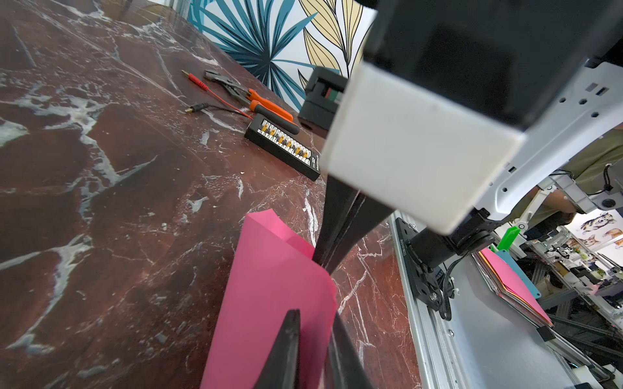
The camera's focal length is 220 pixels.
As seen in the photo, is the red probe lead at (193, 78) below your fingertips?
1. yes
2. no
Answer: 2
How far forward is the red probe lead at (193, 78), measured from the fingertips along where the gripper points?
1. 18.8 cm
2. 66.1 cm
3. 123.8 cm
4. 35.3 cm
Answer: 4
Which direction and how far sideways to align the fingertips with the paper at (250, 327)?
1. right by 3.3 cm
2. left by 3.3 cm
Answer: 2
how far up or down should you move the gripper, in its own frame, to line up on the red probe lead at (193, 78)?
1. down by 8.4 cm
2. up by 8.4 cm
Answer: 2
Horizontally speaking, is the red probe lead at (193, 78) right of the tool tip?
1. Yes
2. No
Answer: 2
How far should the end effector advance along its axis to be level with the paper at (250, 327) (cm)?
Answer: 1.1 cm
